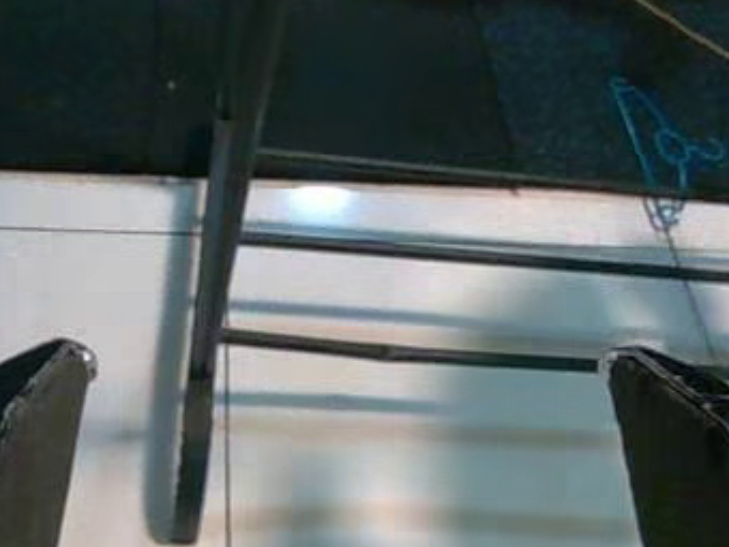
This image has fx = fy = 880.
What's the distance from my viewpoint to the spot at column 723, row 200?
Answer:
roughly 109.1 centimeters
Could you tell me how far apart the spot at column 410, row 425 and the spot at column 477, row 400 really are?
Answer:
roughly 7.5 centimeters
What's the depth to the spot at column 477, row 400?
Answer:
roughly 86.6 centimeters
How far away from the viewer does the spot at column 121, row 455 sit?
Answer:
roughly 76.9 centimeters
